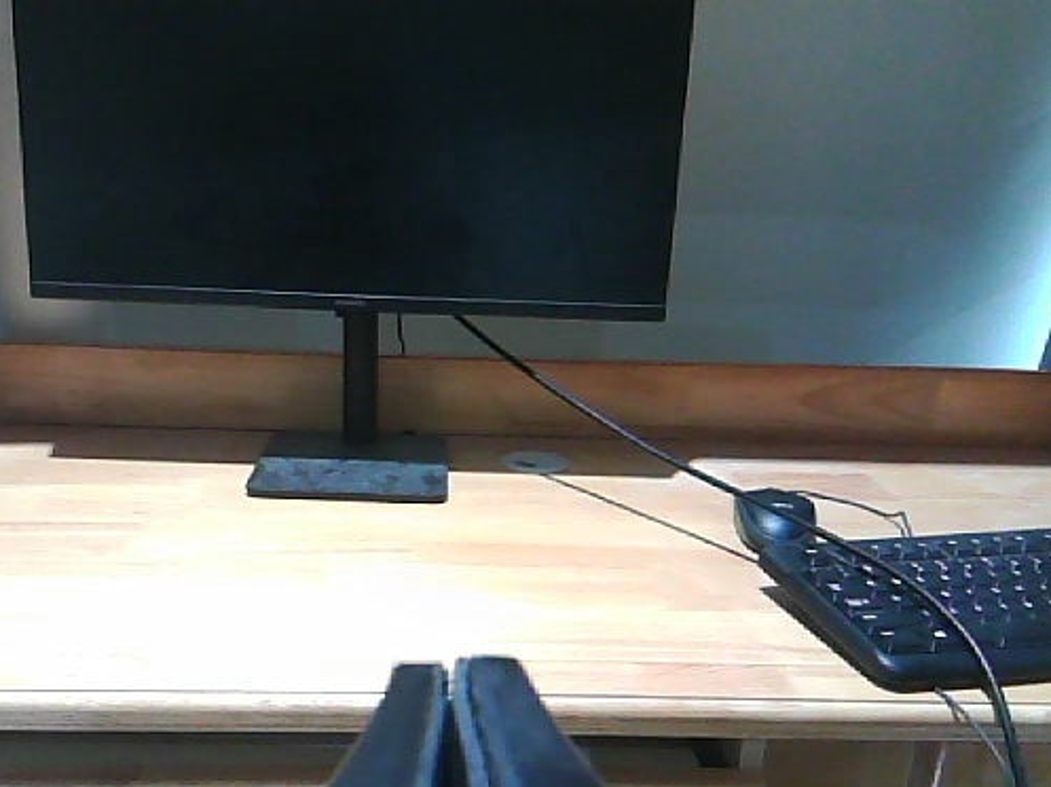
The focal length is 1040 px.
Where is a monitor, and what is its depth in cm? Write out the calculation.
Position in the image: (352, 149)
Edges: (28, 251), (671, 251)
Size in pixels = 671 - 28 = 643 px
Physical size ≈ 54.1 cm
Depth = focal length × physical size / size in pixels = 1040 × 54.1 / 643 = 87.5 cm
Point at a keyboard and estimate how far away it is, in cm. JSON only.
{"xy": [984, 604], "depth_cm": 69.3}
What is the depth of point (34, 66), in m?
0.831
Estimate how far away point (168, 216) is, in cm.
87.5
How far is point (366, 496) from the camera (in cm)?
91.5
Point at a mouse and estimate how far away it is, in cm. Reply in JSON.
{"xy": [772, 515], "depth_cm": 83.5}
